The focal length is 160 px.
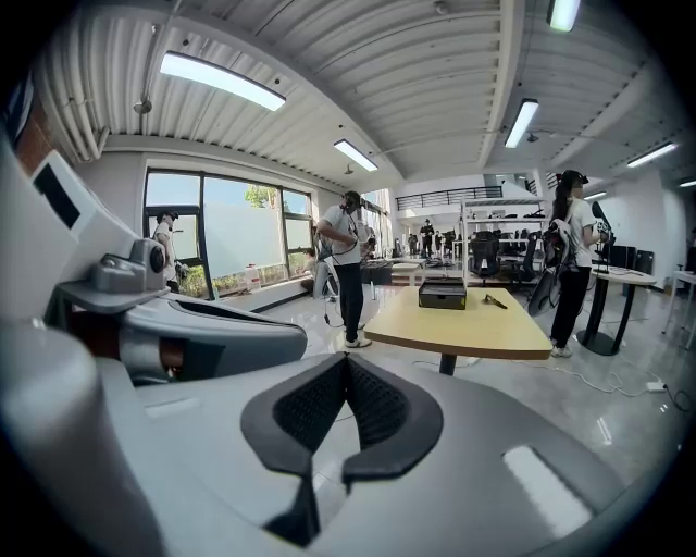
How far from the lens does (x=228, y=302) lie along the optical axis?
46.582ft

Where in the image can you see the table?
(467, 333)
